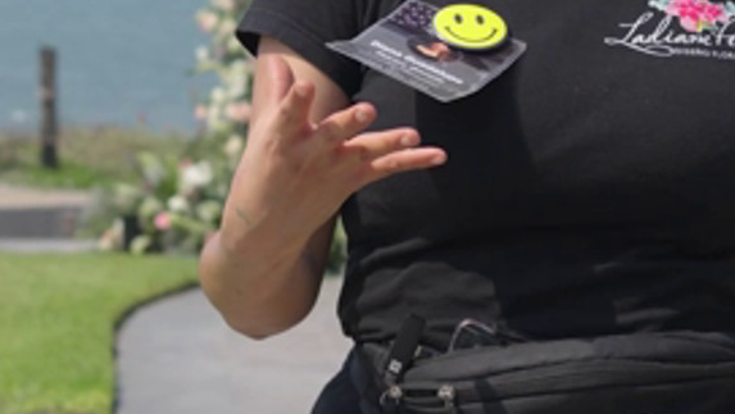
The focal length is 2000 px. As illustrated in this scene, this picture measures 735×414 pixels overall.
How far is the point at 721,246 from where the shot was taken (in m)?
2.13

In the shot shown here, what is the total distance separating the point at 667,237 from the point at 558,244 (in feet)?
0.38

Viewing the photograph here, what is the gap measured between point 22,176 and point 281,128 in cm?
2021

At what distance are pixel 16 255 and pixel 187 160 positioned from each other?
1.11 m

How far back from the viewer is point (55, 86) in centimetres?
2315

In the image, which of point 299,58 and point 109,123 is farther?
point 109,123

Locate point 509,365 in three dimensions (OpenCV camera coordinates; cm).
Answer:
(15, 16, 205)

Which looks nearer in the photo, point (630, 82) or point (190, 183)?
point (630, 82)

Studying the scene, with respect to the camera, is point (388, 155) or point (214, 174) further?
point (214, 174)

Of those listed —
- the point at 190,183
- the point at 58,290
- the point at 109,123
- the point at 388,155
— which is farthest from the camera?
the point at 109,123

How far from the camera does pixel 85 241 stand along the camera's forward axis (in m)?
10.8

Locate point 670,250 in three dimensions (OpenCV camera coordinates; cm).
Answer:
(32, 5, 212)

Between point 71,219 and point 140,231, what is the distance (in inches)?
192

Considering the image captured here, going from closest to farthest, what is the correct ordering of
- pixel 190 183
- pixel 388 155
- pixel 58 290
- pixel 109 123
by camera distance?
pixel 388 155, pixel 58 290, pixel 190 183, pixel 109 123

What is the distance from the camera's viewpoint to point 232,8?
10243mm

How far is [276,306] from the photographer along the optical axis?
2.24 metres

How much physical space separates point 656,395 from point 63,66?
45.9 m

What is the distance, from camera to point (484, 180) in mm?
2087

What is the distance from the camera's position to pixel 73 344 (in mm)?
7327

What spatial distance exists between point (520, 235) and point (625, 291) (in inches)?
4.9

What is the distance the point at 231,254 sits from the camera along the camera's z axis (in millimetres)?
2145

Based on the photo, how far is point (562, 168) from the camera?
2.09 meters

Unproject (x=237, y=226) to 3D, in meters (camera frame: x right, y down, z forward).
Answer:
(-0.14, 0.02, 2.10)
